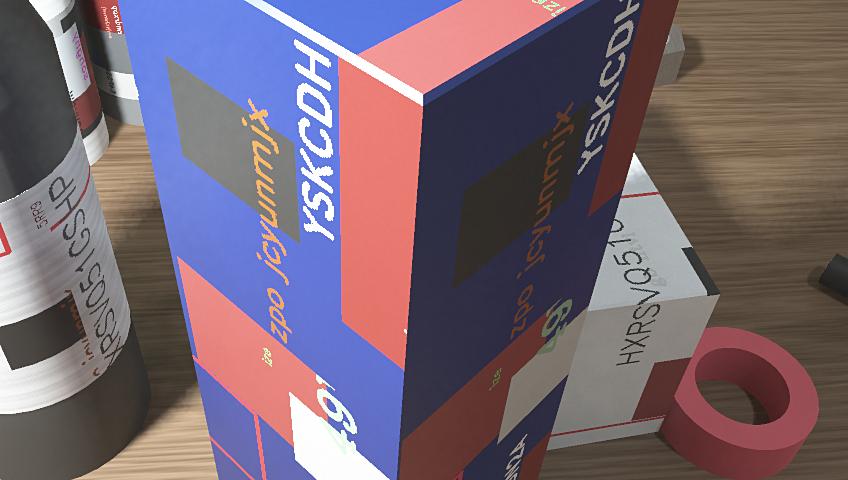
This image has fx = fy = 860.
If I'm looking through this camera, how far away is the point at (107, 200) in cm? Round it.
approximately 37 centimeters

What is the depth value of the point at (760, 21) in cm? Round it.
approximately 51 centimeters

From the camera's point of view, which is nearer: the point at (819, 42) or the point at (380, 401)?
the point at (380, 401)

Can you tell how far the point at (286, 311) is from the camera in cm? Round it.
approximately 15 centimeters

